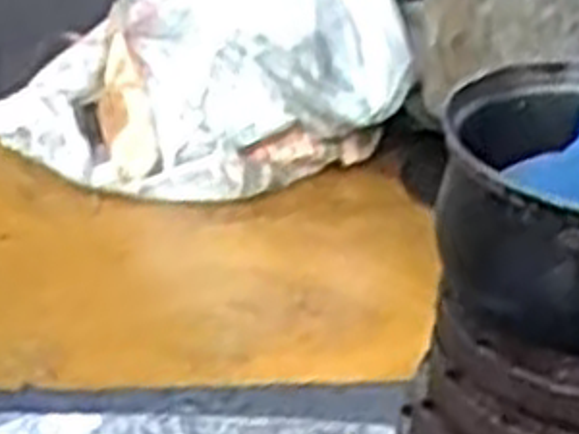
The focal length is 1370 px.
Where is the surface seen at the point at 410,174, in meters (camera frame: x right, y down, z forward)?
(0.136, -0.047, 1.551)

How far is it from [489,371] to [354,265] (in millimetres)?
444

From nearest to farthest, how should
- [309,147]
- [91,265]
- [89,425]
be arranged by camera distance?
[89,425] < [91,265] < [309,147]

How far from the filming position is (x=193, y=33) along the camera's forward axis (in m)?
1.400

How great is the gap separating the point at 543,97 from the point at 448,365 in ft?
0.682

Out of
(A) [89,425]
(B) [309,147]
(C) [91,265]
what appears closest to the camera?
(A) [89,425]

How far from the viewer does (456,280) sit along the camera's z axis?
3.047 feet

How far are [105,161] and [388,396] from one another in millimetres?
459

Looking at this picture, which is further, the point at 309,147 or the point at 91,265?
the point at 309,147

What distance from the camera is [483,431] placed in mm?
907

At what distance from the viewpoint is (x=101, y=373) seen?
1126mm

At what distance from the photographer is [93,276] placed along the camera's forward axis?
1207 mm

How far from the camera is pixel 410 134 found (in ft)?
4.988

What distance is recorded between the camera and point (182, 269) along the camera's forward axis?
126.3cm

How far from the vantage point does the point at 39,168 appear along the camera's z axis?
1359mm

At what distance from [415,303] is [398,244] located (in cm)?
10.0

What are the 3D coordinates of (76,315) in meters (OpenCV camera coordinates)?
(-0.181, 0.084, 1.153)

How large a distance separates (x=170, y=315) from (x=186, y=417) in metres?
0.180

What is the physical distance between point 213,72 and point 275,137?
9.2cm

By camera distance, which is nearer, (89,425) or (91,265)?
(89,425)

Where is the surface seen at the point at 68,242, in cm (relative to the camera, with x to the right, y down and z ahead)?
(-20.4, 2.3, 126.0)

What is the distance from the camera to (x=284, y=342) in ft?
3.946
